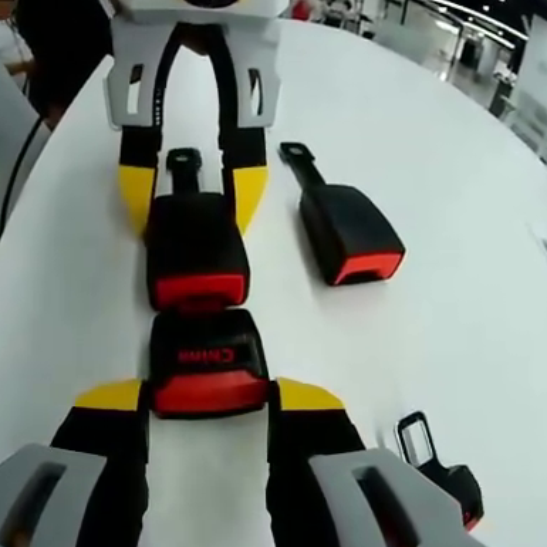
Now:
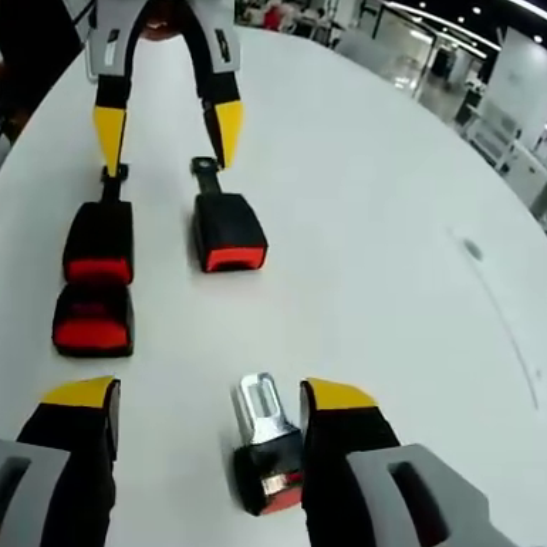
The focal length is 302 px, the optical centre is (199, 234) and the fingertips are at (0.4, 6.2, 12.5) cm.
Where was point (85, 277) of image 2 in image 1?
[183, 302]
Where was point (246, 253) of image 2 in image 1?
[382, 261]
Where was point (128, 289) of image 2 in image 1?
[249, 316]
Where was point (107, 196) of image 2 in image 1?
[179, 187]
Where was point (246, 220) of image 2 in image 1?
[372, 220]
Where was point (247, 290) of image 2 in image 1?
[380, 306]
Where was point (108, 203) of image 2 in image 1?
[187, 197]
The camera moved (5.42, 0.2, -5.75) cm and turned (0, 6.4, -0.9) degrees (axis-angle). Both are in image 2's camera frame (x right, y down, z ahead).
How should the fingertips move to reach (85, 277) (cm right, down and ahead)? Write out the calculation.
Match in image 1: (183, 302)
Lens distortion: too large to triangulate
Estimated depth ≈ 19.2 cm
Right of the camera ≈ -7.6 cm
Down from the camera ≈ 2.9 cm
From the fingertips = (right, down, depth) - fingertips = (-7.6, 2.9, 19.2) - (0.4, 6.2, 12.5) = (-8.0, -3.3, 6.7) cm
If I closed now, would that point be between the fingertips? no
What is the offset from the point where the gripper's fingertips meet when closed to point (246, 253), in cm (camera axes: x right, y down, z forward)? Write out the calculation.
Match in image 1: (382, 261)
Lens distortion: too large to triangulate
Estimated depth ≈ 22.4 cm
Right of the camera = (x - centre x) · depth / focal length = (246 - 199) · 22.4 / 302 = 3.5 cm
Down from the camera = (y - centre y) · depth / focal length = (253 - 234) · 22.4 / 302 = 1.4 cm
From the fingertips = (right, down, depth) - fingertips = (3.5, 1.4, 22.4) - (0.4, 6.2, 12.5) = (3.1, -4.8, 9.9) cm
If I closed now, would that point be between the fingertips? no
